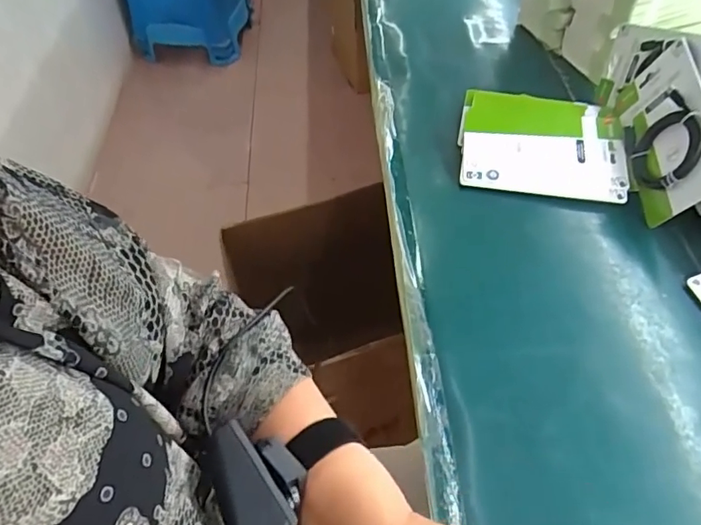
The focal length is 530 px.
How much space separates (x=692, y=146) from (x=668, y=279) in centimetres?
13.5

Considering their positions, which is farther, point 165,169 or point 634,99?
point 165,169

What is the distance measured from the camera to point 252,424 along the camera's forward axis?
32.3cm

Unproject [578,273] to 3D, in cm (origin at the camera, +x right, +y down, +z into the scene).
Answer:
(22.4, 1.0, 51.0)

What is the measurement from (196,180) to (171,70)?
1.528 feet

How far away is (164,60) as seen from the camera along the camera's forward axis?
6.854 ft

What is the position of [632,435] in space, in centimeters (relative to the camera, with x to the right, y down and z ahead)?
(22.5, 13.8, 41.2)

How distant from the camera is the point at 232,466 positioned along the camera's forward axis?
289 millimetres

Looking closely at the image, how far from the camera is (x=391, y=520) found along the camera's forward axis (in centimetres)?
27.8

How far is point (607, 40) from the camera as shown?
0.694m

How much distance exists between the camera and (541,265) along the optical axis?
517mm

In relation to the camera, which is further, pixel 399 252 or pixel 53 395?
pixel 399 252

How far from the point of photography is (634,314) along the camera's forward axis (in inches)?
19.13

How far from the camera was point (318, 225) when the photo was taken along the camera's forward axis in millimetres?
1057

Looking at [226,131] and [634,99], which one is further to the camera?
[226,131]

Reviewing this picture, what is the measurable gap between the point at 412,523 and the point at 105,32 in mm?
1886

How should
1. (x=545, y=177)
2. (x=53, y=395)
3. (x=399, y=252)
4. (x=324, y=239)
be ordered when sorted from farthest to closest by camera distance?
(x=324, y=239)
(x=545, y=177)
(x=399, y=252)
(x=53, y=395)

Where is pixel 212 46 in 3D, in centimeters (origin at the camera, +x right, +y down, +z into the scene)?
(-51.1, -80.0, 195.3)

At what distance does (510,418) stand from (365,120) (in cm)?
160.1

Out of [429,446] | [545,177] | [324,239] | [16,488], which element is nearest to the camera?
[16,488]

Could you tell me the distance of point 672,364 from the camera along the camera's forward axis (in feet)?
1.495

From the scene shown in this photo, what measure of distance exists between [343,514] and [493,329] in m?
0.245

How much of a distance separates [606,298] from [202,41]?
188.1cm
